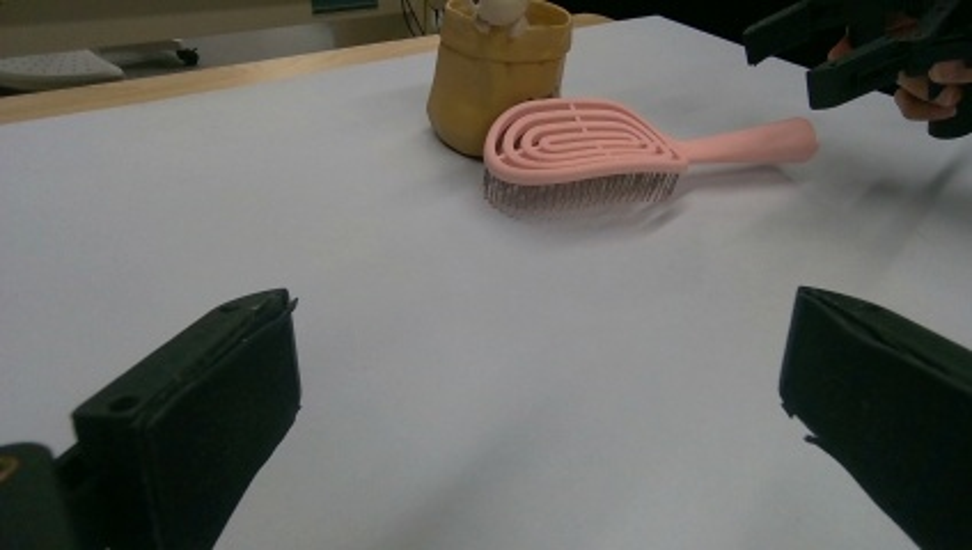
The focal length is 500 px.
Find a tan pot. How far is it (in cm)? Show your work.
Position in the image: (498, 69)
Edge pixels: (437, 65), (558, 88)
Apparent size = sqrt((558 - 437)^2 + (88 - 65)^2) = 123 px
True size: about 7.4 cm
Depth = focal length * true size / apparent size = 500 * 7.4 / 123 = 30.1 cm
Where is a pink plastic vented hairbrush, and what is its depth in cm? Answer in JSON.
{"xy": [576, 154], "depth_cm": 26.3}
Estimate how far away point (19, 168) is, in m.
0.25
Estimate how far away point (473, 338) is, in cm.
20.2
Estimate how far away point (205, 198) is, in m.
0.25
